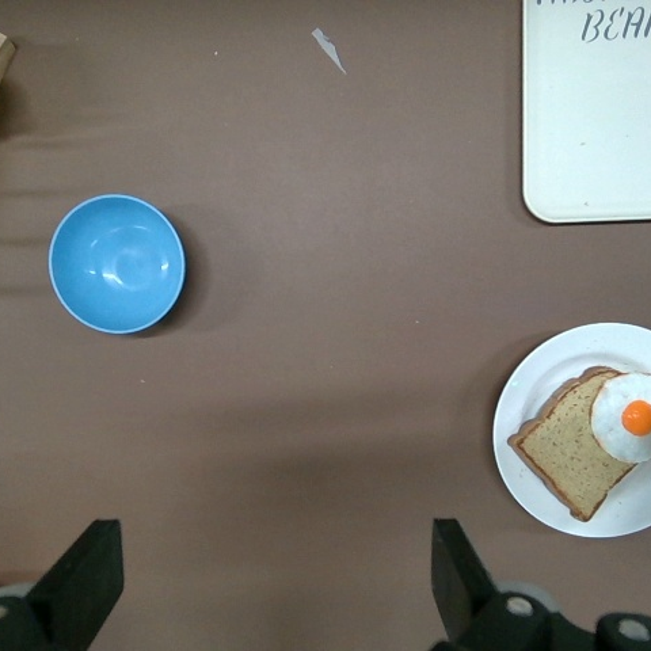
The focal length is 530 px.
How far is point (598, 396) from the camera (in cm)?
52.3
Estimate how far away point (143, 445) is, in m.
0.574
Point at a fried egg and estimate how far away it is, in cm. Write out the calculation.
Position in the image: (634, 418)
Opposite edges: (621, 460), (643, 374)
Apparent size = √((643 - 621)² + (460 - 374)²) = 89 px
Physical size ≈ 8.9 cm
Distance from the camera = focal length · physical size / apparent size = 530 · 8.9 / 89 = 53.0 cm
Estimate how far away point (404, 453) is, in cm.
56.4
